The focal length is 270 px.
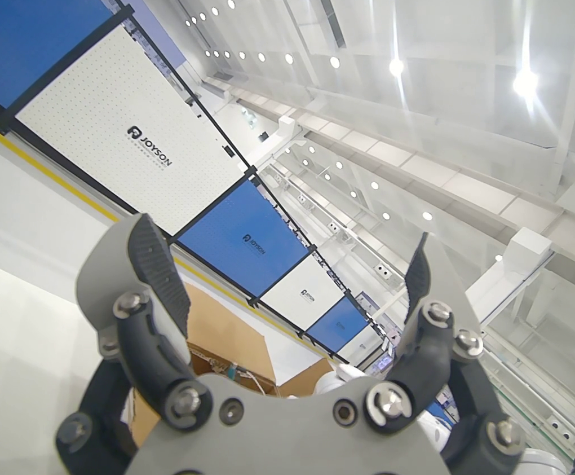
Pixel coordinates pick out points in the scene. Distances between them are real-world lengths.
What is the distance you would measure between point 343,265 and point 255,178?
4501 millimetres

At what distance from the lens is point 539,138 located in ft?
12.10

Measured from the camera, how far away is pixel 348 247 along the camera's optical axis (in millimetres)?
6830

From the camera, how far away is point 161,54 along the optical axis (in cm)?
181.0

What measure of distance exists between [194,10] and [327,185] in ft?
19.85

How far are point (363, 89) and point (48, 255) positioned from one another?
5.90m

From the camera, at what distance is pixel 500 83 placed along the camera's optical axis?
354.9cm

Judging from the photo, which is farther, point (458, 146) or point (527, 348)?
point (527, 348)

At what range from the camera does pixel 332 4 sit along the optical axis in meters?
4.49

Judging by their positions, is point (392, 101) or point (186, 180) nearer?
point (186, 180)

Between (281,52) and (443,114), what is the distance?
4.10 metres

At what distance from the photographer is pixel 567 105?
303.3cm

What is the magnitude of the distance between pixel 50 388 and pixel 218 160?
2245mm

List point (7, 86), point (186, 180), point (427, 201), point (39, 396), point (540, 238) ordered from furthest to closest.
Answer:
point (427, 201)
point (540, 238)
point (186, 180)
point (7, 86)
point (39, 396)

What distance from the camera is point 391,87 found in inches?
194.47

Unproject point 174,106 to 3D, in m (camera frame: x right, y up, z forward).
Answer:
(-0.881, 1.020, 2.014)

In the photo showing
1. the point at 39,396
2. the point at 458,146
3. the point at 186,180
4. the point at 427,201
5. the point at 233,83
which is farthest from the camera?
the point at 233,83

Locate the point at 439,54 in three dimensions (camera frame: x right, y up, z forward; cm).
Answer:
(235.3, 282.5, 386.7)

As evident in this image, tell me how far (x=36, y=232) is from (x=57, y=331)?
54.17 inches

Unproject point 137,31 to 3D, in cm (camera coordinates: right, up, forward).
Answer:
(-102.4, 139.9, 168.8)

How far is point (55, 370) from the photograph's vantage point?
38.4 centimetres

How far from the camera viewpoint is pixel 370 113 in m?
5.72
